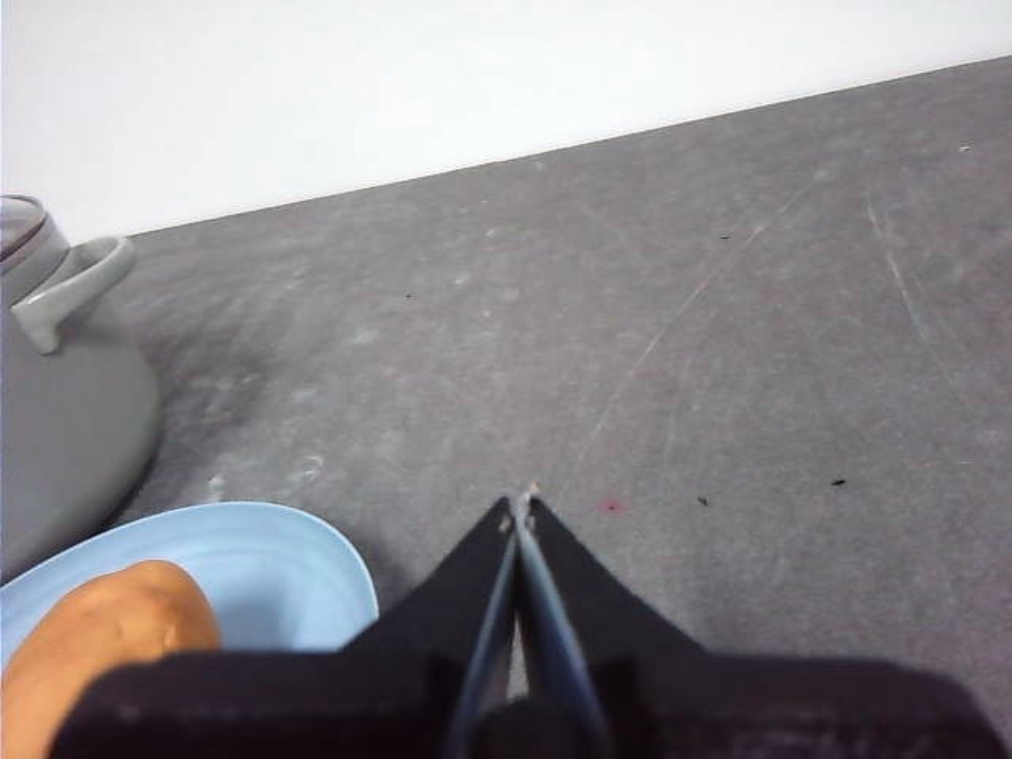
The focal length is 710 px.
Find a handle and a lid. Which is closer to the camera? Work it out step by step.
Handle: at (106, 260), depth ≈ 31.5 cm
Lid: at (22, 214), depth ≈ 35.5 cm
Depths: 31.5 < 35.5
Closer to the camera: handle
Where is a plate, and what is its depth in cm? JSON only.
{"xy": [286, 584], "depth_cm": 29.3}
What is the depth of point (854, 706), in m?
0.054
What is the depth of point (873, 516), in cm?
26.3
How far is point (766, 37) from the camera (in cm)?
66.2
